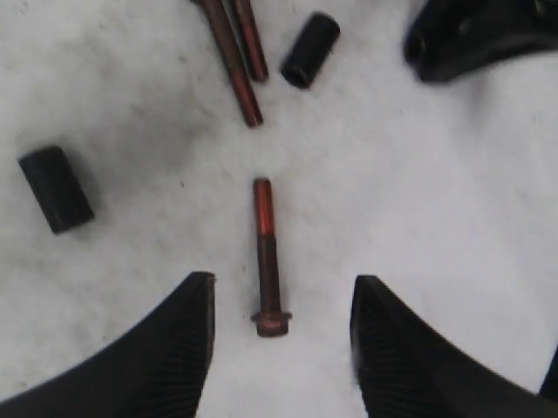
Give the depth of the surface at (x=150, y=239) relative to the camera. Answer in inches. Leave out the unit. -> 7.9
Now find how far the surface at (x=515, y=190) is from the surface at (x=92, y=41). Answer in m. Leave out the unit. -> 0.245
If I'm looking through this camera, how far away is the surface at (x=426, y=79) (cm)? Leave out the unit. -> 24.4
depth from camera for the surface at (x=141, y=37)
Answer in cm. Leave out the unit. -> 20.4
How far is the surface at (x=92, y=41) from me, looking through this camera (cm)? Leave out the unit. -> 19.8
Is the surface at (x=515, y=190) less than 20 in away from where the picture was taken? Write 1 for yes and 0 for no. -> 1
